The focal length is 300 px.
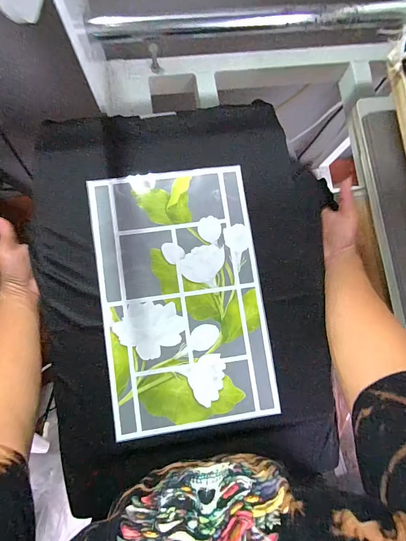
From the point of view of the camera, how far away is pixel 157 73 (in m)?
0.628

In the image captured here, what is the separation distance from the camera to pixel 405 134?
1.422 ft

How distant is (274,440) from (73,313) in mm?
363

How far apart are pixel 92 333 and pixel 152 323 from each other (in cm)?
9.8

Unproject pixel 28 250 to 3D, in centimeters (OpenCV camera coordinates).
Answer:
(-27.3, -3.1, 47.6)

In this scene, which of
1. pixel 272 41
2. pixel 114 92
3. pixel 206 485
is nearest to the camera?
pixel 206 485

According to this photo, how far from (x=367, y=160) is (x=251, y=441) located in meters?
0.515

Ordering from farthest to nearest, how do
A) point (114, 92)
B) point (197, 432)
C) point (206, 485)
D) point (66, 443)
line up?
1. point (114, 92)
2. point (197, 432)
3. point (66, 443)
4. point (206, 485)

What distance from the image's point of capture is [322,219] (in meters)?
0.506

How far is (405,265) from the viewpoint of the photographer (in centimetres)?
49.3

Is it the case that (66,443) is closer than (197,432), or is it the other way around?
(66,443)

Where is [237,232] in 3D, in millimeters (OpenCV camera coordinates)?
(54, -60, 476)

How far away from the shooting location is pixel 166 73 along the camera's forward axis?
0.632m

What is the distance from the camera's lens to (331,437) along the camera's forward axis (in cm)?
45.1

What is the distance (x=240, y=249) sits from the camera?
0.472 metres

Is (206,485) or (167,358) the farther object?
(167,358)

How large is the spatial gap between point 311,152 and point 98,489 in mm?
1281

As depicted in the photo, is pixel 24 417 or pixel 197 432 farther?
pixel 197 432

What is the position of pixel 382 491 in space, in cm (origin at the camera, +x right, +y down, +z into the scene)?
(14.7, 18.1, 24.9)

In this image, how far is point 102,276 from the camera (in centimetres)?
45.4

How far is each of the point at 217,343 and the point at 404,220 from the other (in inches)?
14.22

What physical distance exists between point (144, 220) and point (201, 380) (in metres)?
0.255

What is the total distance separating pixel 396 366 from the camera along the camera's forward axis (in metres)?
0.337
